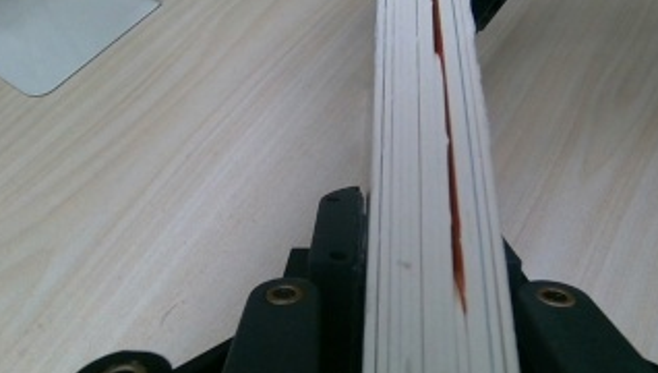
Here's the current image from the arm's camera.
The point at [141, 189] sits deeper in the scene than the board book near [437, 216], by 12.6 cm.
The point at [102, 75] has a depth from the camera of 23.8 cm.
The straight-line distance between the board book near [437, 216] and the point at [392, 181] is 1.1 cm.
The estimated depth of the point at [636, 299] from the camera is 17.2 cm.
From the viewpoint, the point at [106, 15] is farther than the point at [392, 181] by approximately 17.4 cm.
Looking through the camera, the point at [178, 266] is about 18.7 cm away.
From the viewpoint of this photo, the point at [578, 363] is 5.7 cm away.
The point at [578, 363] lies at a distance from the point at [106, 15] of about 28.0 cm.
